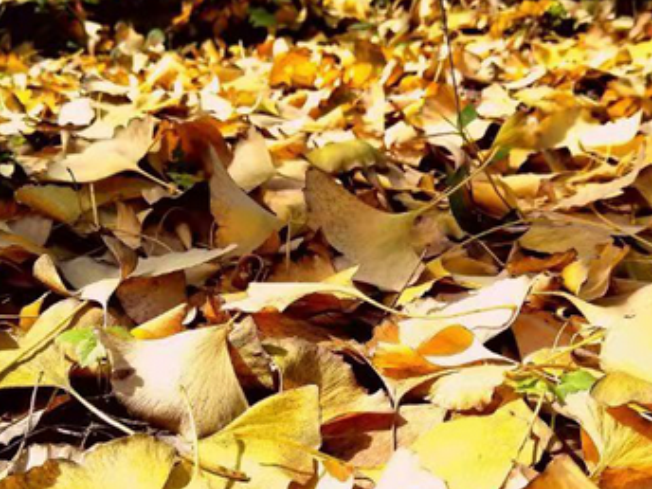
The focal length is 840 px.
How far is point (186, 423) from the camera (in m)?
0.507
